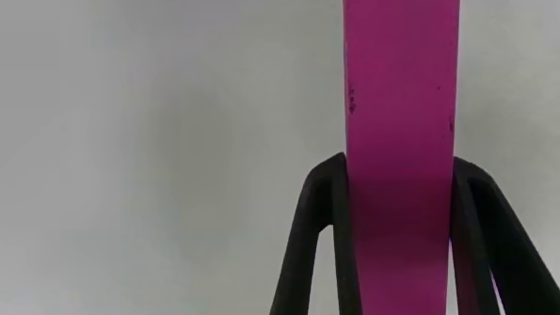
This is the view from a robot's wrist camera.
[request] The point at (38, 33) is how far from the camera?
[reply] Depth: 18.8 cm.
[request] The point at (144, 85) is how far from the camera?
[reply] Depth: 18.5 cm.
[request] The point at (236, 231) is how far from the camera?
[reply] Depth: 18.3 cm.
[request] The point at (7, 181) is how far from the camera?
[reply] Depth: 19.0 cm.
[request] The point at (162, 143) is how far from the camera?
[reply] Depth: 18.5 cm.
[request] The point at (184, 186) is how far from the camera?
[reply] Depth: 18.4 cm.
